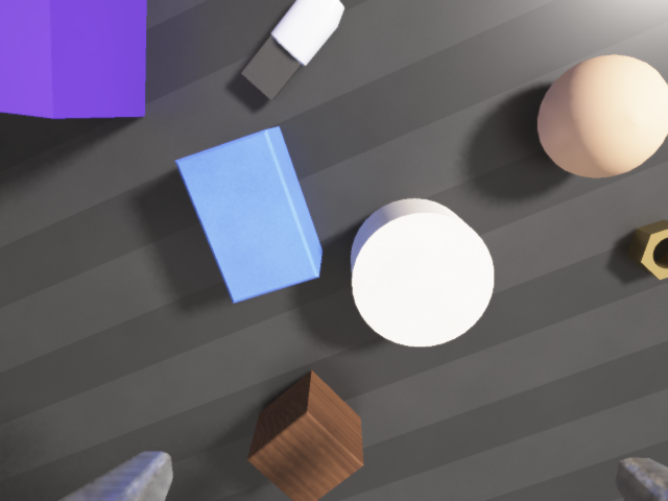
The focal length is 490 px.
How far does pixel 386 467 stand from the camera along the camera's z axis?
0.229 meters

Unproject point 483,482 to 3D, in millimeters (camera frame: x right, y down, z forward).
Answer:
(70, 109, 231)

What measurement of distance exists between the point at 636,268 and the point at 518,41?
0.103m

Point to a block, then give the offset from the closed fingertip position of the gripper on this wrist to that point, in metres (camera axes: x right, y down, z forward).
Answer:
(253, 214), offset (-0.039, -0.058, 0.058)

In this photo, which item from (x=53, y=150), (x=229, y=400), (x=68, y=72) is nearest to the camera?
(x=68, y=72)

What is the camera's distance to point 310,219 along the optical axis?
19.4 centimetres

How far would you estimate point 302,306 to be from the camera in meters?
0.208

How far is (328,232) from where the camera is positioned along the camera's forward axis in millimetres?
199

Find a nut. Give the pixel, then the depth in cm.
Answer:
(645, 247), 18.9 cm

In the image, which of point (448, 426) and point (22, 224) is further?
point (448, 426)

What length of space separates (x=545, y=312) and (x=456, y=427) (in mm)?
65

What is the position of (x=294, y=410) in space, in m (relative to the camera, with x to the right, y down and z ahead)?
(-0.015, 0.063, 0.195)

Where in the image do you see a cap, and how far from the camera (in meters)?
(420, 272), 0.173 meters

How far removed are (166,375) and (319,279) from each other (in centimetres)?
8.2

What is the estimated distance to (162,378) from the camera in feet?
0.716

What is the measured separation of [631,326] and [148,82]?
218mm

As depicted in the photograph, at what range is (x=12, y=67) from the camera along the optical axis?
0.410ft

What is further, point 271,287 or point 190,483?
point 190,483

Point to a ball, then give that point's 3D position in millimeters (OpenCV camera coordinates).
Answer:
[604, 116], at (82, -41, 149)

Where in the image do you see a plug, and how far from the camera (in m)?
[292, 44], 0.170 m

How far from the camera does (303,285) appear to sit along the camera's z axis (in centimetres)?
20.6

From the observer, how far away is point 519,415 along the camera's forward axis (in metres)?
0.221
